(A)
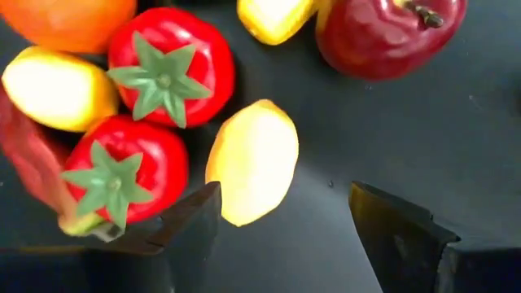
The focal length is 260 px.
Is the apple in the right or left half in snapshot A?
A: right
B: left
A
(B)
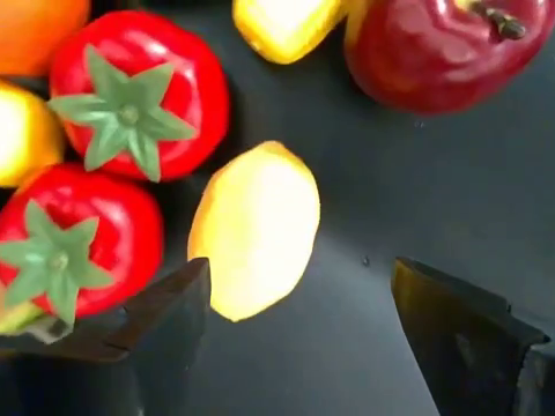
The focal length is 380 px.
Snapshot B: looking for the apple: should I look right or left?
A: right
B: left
A
